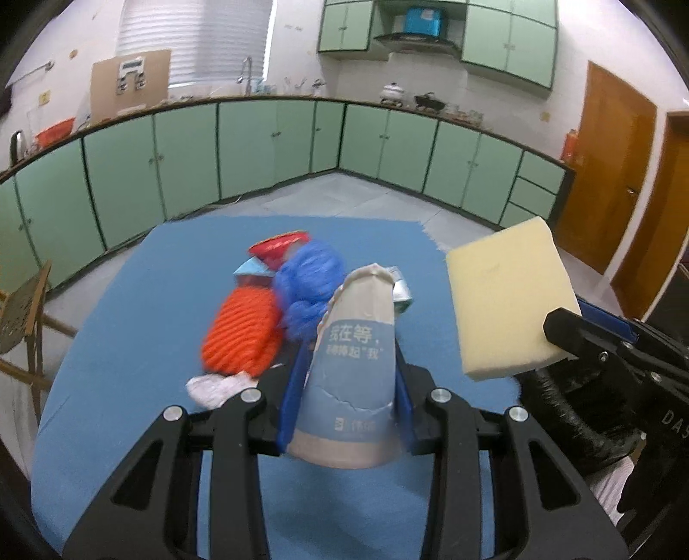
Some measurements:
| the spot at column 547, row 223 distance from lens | 163.6 centimetres |
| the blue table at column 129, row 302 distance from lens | 27.1 centimetres |
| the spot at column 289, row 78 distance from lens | 200.0 centimetres |
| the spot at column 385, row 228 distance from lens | 49.6 centimetres |
